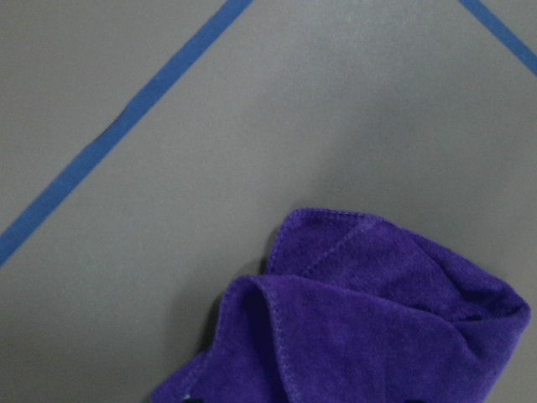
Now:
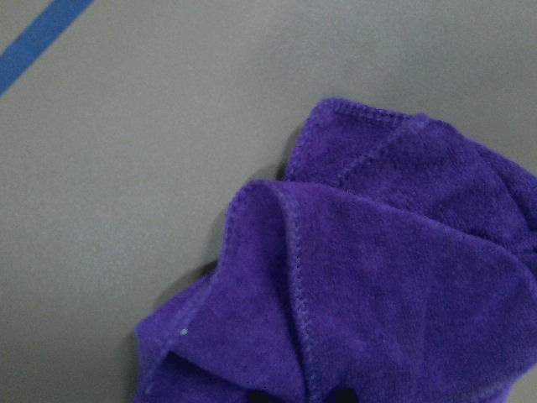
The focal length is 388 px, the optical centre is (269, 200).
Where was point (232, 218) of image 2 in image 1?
[225, 304]
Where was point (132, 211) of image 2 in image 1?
[145, 302]
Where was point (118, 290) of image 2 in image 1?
[135, 366]
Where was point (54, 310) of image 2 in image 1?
[83, 385]
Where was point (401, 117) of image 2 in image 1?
[356, 215]
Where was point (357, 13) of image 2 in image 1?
[318, 137]
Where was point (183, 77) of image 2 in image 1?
[184, 194]
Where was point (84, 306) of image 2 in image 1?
[107, 382]
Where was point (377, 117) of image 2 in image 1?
[337, 217]
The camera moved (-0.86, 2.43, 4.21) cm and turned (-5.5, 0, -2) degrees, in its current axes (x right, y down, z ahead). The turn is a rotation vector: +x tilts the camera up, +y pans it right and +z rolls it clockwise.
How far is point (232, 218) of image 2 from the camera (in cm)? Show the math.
Match in image 1: (225, 304)
Lens distortion: small
With the camera's turn undone = (225, 304) rotated by (5.5, 0, 2) degrees = (223, 263)
Parallax in y = 263 - 218 = 45 px
Pixels from centre = 263 - 200 = 63 px
Depth = (focal length * move down - pixels from centre * move ahead) / parallax = (388 * 2.43 - 63 * 4.21) / 45 = (942.84 - 265.23) / 45 = 677.61 / 45 = 15.1 cm
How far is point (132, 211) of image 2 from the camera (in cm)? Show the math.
Match in image 1: (145, 302)
Lens distortion: small
With the camera's turn undone = (145, 302) rotated by (5.5, 0, 2) degrees = (145, 259)
Parallax in y = 259 - 211 = 48 px
Pixels from centre = 259 - 200 = 59 px
Depth = (focal length * move down - pixels from centre * move ahead) / parallax = (388 * 2.43 - 59 * 4.21) / 48 = (942.84 - 248.39) / 48 = 694.45 / 48 = 14.5 cm
